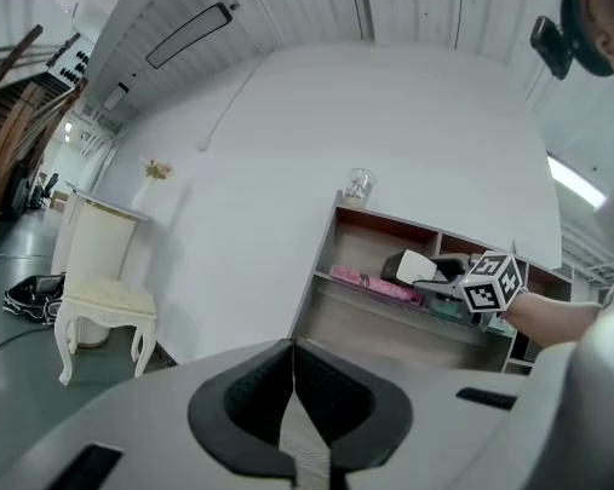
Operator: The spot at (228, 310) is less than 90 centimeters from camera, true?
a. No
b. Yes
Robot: b.
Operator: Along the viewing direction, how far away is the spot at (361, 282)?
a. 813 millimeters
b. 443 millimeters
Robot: b.
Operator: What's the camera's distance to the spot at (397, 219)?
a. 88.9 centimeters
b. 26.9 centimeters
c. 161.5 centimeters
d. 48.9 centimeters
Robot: d.
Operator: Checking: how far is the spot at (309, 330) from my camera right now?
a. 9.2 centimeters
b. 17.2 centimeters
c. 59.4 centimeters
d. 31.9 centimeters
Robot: c.
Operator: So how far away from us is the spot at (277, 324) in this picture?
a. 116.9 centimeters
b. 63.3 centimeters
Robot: b.
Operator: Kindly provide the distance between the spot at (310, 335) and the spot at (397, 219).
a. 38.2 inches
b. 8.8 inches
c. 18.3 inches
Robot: c.
